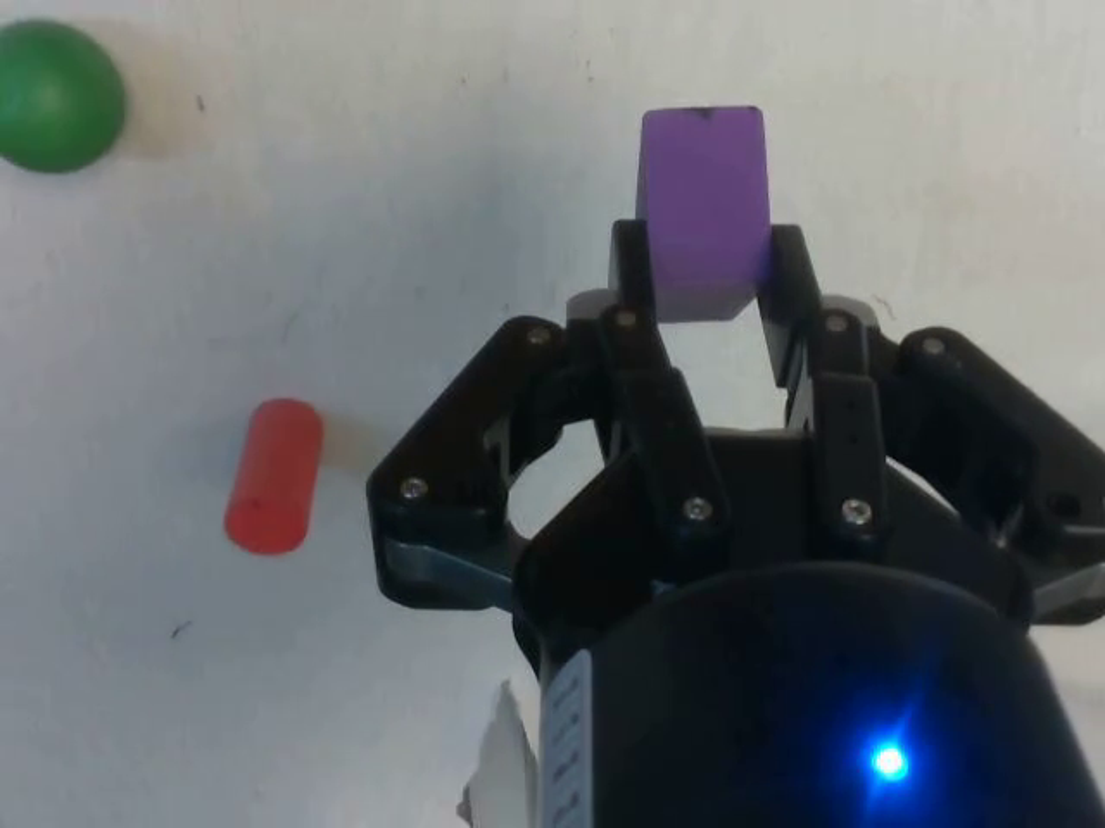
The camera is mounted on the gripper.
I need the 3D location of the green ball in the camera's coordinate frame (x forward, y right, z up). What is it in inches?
(12.1, -5.6, 3.8)
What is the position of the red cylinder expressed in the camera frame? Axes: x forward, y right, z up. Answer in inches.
(14.6, -4.0, -1.2)
